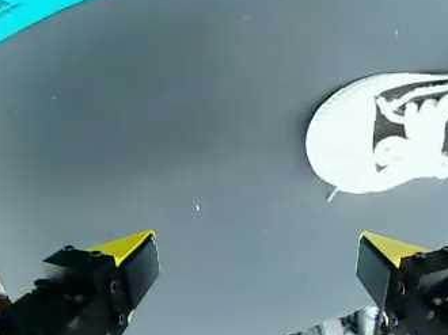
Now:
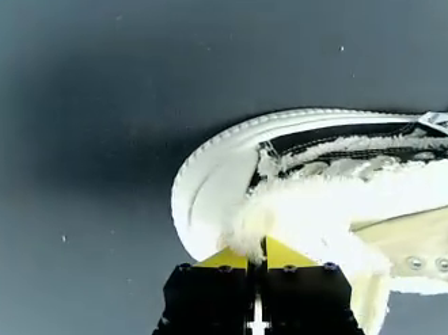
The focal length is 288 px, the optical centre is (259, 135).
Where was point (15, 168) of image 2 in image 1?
[140, 155]
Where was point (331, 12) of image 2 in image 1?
[387, 8]
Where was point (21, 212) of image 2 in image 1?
[146, 195]
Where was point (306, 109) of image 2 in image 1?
[380, 74]
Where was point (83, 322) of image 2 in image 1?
[207, 285]
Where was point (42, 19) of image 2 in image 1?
[157, 18]
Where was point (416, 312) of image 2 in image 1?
out of view
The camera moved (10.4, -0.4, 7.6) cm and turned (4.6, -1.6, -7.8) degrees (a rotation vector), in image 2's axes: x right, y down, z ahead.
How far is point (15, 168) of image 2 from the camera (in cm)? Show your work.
In image 1: (140, 155)
Lens distortion: too large to triangulate
Estimated depth ≈ 18.2 cm
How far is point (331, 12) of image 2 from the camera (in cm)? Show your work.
In image 1: (387, 8)
Lens distortion: too large to triangulate
Estimated depth ≈ 18.7 cm
